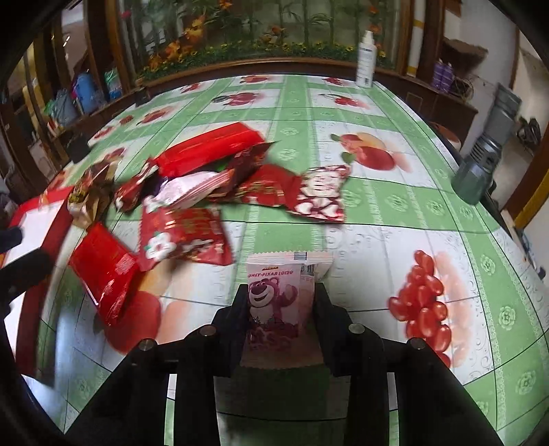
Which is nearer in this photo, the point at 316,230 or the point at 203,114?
the point at 316,230

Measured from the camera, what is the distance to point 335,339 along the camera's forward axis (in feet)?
0.227

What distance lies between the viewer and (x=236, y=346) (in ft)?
0.230

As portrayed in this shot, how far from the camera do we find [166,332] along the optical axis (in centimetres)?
11.3

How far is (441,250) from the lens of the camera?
14.2 centimetres

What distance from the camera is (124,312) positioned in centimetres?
11.9

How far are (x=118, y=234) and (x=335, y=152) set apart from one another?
245 mm

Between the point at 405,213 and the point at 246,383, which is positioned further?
the point at 405,213

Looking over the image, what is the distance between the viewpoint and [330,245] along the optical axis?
14.9 cm

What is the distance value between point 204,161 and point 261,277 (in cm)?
12.7

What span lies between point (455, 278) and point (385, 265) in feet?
0.231

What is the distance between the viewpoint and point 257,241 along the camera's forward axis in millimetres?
154

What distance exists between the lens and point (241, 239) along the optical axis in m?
0.155

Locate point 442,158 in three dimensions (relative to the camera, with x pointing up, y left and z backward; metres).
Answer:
(0.114, -0.238, -0.228)

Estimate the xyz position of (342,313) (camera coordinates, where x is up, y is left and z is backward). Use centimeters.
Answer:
(-3.4, -2.8, -8.5)

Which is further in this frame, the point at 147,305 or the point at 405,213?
the point at 405,213

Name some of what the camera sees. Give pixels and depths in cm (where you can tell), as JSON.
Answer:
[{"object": "long red box", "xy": [209, 148], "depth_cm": 17.6}, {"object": "pink bear-print snack packet", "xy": [275, 302], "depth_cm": 9.6}, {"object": "white bottle", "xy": [365, 60]}, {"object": "tablecloth", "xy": [377, 240], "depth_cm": 15.0}, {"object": "pale pink packet", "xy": [192, 187], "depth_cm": 15.1}]

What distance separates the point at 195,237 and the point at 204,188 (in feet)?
0.153
